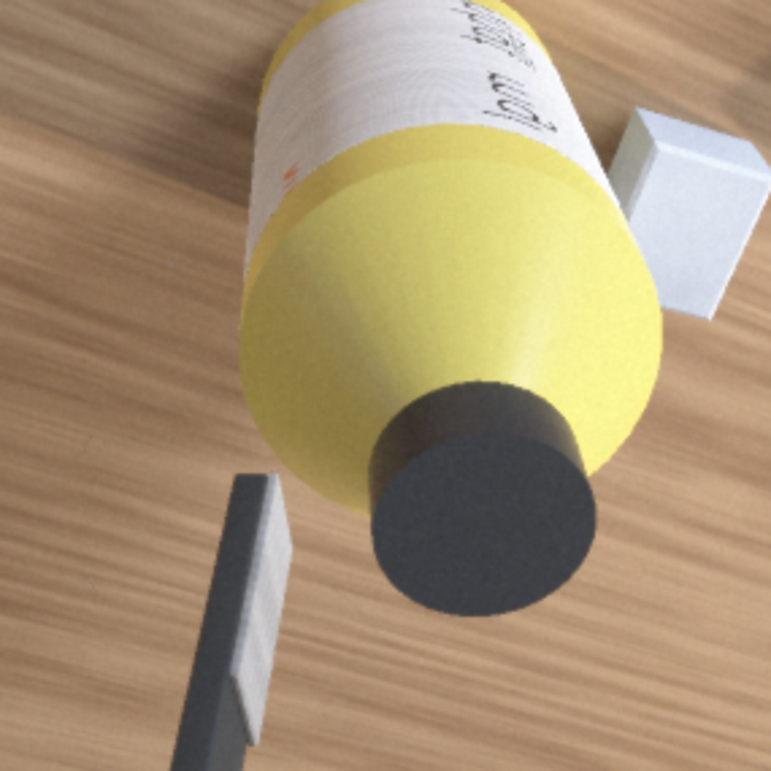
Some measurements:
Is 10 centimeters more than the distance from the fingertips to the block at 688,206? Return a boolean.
false
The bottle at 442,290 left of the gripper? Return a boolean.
true
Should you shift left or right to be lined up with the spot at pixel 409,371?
Left, judging by the image.
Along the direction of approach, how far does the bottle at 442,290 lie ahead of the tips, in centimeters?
Still 5.5 centimeters.
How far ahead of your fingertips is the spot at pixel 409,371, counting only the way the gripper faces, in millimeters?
Around 44 millimeters forward.
